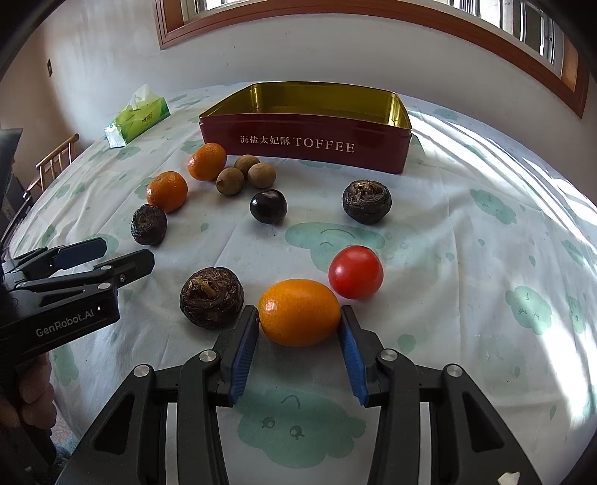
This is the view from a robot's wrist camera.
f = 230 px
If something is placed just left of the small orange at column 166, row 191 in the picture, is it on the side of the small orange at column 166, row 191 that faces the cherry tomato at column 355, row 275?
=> No.
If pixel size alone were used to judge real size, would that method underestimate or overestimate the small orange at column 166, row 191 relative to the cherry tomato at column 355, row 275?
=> Underestimate.
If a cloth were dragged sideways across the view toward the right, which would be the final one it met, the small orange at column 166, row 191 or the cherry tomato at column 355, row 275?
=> The cherry tomato.
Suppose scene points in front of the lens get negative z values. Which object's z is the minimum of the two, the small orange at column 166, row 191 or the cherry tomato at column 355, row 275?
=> The small orange.
